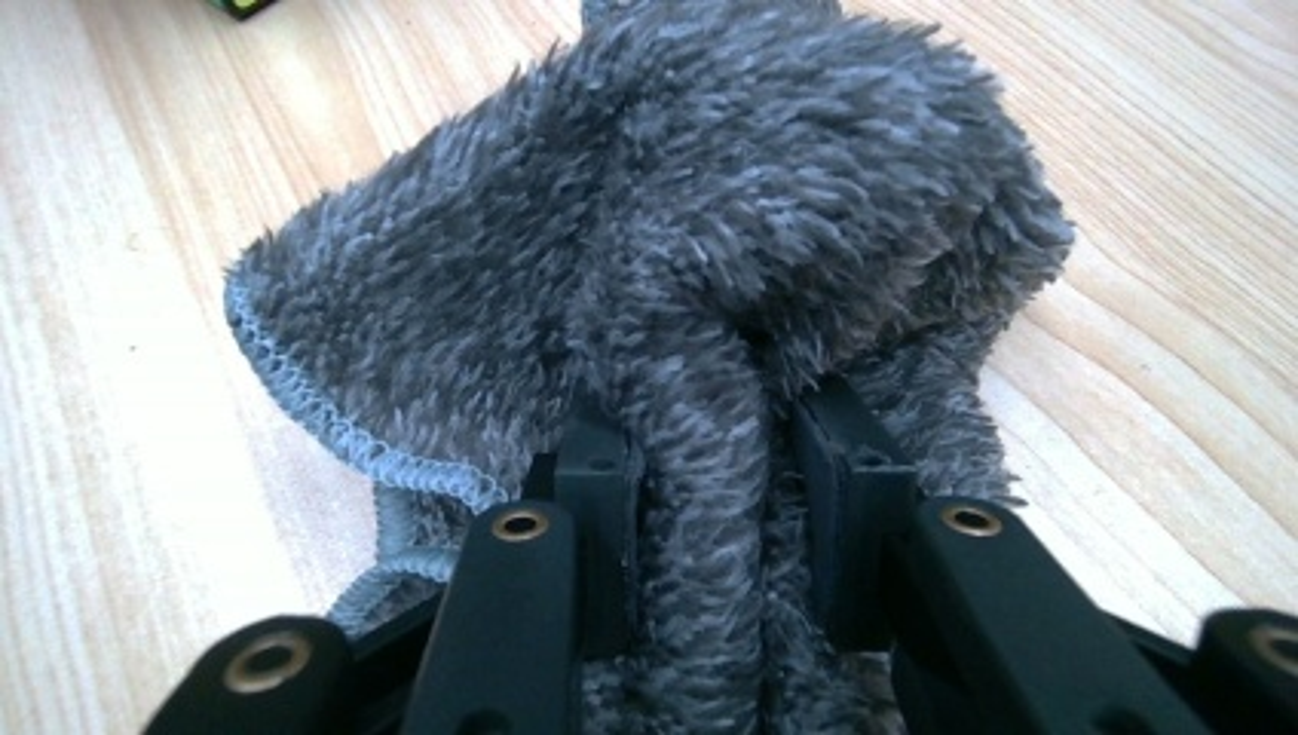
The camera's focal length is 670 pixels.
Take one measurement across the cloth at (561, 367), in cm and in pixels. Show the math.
Real size ≈ 9.7 cm
Opposite edges: (255, 367), (978, 367)
Size in the image = 978 - 255 = 723 px
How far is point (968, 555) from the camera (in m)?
0.06
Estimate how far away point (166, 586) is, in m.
0.11
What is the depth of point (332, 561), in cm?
11.7
